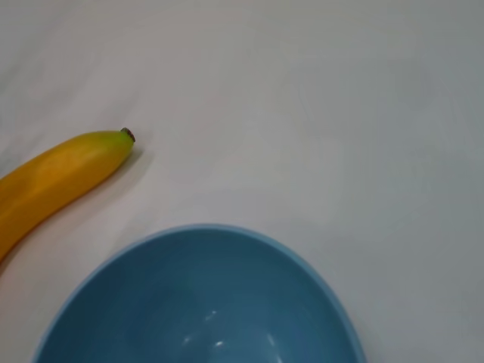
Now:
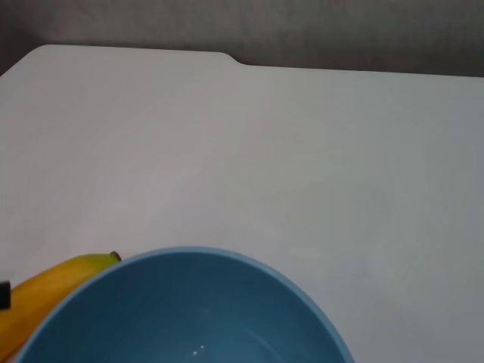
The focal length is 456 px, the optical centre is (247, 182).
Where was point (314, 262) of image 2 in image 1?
[356, 137]
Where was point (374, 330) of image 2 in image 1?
[429, 210]
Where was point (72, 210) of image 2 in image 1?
[73, 86]
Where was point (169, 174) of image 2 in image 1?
[180, 41]
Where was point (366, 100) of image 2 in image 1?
out of view
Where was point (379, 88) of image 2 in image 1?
out of view
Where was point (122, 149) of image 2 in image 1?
[124, 14]
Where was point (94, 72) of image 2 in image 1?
out of view
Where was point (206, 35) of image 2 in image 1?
out of view
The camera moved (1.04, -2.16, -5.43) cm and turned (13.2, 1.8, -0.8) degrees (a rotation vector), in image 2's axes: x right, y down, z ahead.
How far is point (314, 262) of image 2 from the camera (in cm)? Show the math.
Match in image 1: (356, 137)
Lens distortion: small
With the camera's turn undone = (356, 137) rotated by (-13.2, -1.8, 0.8) degrees = (341, 244)
Shift in x = 341 - 314 = 27 px
Pixels from centre = 341 - 247 = 94 px
Depth = (focal length * move right - pixels from centre * move ahead) / shift = (456 * 1.04 - 94 * (-5.43)) / 27 = (474.24 - (-510.42)) / 27 = 984.66 / 27 = 36.5 cm
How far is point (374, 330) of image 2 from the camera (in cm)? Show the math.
Match in image 1: (429, 210)
Lens distortion: small
With the camera's turn undone = (429, 210) rotated by (-13.2, -1.8, 0.8) degrees = (419, 320)
Shift in x = 419 - 374 = 45 px
Pixels from centre = 419 - 247 = 172 px
Depth = (focal length * move right - pixels from centre * move ahead) / shift = (456 * 1.04 - 172 * (-5.43)) / 45 = (474.24 - (-933.96)) / 45 = 1408.2 / 45 = 31.3 cm
